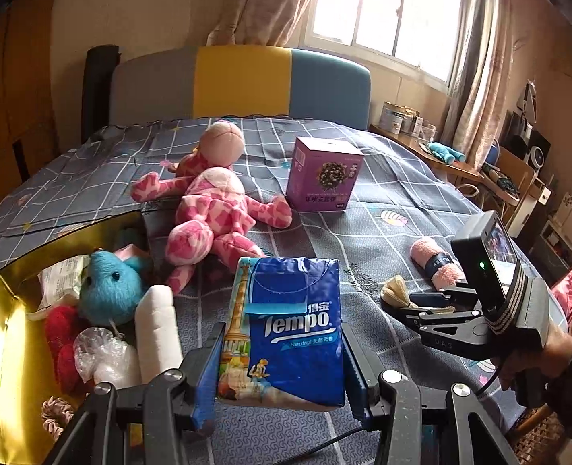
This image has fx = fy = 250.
The z-distance from the camera to pixel <418, 362> is 8.2 inches.
Ranking pixel <415, 339> and pixel <142, 200> by depth, the farther comes out as pixel <142, 200>.
Weighing pixel <356, 458> against pixel <454, 102> for camera distance, the nearer is pixel <356, 458>.
The distance between the lens and pixel <409, 71> is 45.3 inches.
The 3D distance between pixel <356, 458> and pixel <415, 339> comes to 5.7 inches.
